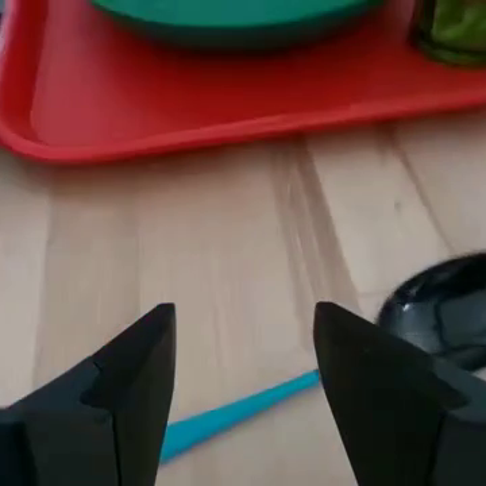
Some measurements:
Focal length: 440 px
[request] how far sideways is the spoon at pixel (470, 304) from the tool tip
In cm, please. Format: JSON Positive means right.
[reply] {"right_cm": 8.7}
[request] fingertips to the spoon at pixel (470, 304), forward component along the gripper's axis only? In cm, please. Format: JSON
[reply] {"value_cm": 4.4}
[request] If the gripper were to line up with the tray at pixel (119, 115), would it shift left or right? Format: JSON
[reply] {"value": "left"}
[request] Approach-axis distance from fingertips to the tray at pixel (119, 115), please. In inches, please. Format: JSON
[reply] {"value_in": 7.0}
